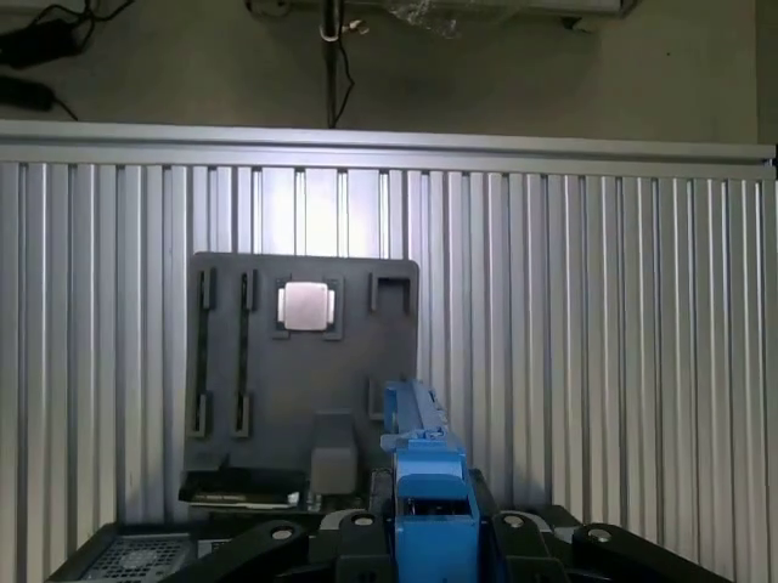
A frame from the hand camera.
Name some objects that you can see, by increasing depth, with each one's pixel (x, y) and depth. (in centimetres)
1. dark gray plastic board: [275, 343]; 43.1 cm
2. black power adapter: [34, 44]; 119.8 cm

